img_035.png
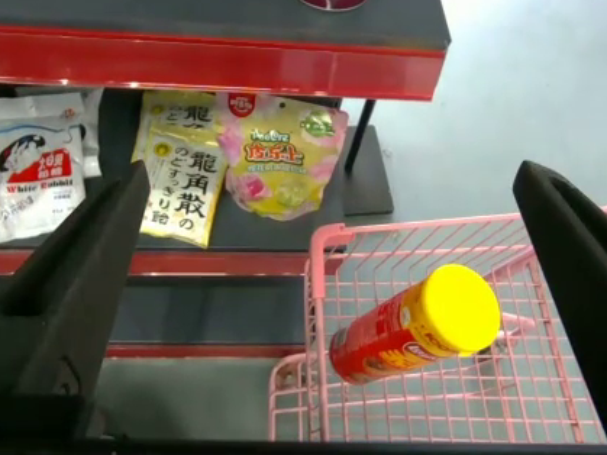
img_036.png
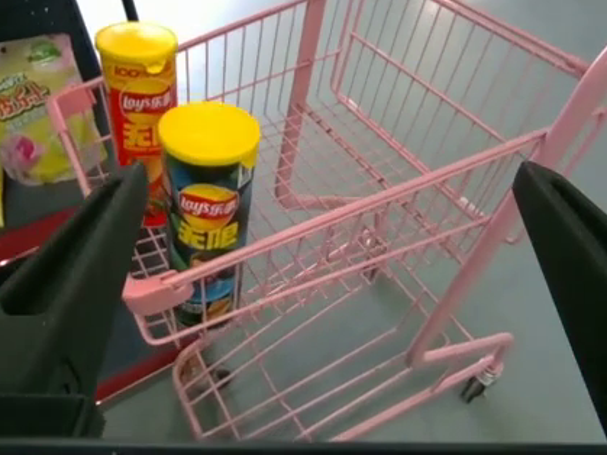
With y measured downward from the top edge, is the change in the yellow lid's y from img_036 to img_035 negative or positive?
positive
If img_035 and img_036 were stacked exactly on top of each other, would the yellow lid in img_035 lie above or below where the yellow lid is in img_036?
below
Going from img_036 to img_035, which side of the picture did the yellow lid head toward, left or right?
right
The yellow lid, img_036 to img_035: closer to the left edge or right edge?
right edge
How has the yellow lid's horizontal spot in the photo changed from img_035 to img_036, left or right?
left
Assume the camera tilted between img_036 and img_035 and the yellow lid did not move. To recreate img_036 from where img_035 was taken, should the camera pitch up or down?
down
